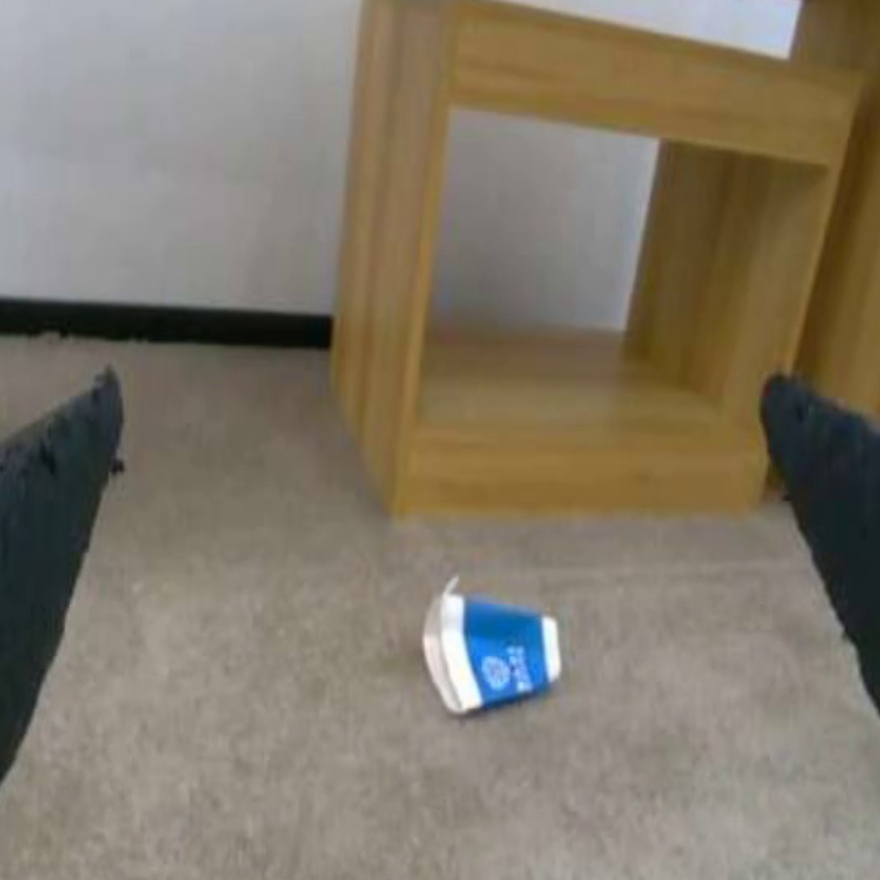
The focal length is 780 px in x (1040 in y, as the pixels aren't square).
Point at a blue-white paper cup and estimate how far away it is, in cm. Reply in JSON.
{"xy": [491, 655], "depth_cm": 72.7}
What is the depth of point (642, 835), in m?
0.638
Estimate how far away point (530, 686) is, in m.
0.726
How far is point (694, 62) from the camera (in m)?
0.919
